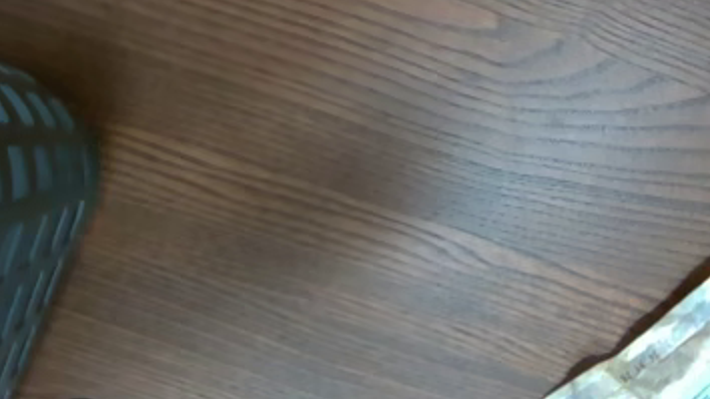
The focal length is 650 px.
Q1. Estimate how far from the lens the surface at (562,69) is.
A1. ~36.1 cm

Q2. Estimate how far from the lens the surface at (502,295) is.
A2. ~37.7 cm

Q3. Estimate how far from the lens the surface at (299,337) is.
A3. ~38.6 cm

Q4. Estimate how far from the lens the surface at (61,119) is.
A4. ~32.8 cm

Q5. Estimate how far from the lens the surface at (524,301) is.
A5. ~37.6 cm

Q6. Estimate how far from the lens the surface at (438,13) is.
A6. ~36.2 cm

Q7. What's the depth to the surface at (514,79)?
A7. ~36.3 cm

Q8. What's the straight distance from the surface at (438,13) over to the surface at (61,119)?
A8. ~19.9 cm

